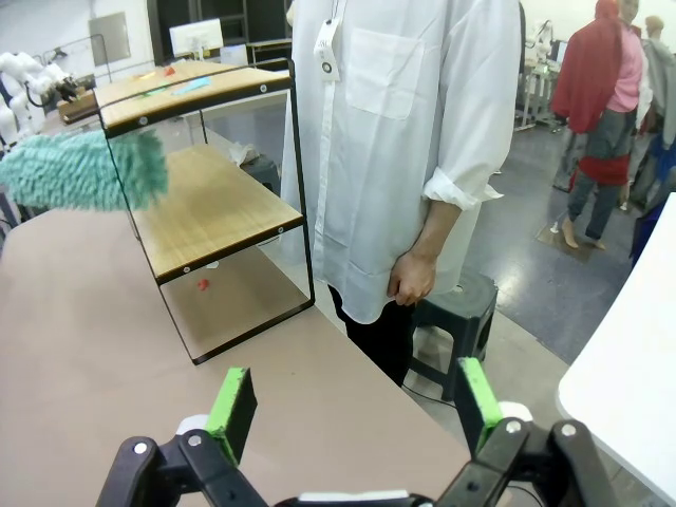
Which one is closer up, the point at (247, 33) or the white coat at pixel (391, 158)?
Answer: the white coat at pixel (391, 158)
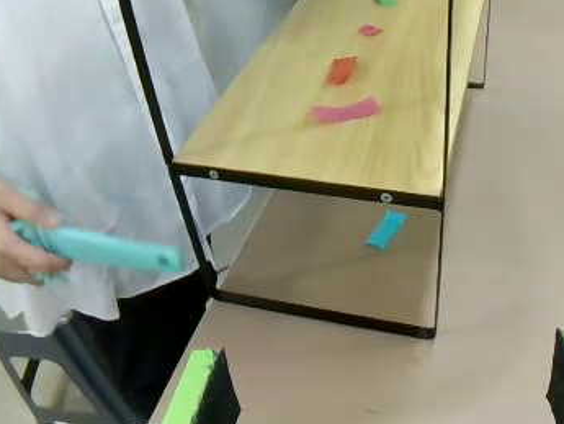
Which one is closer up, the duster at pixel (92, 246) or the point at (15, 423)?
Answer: the duster at pixel (92, 246)
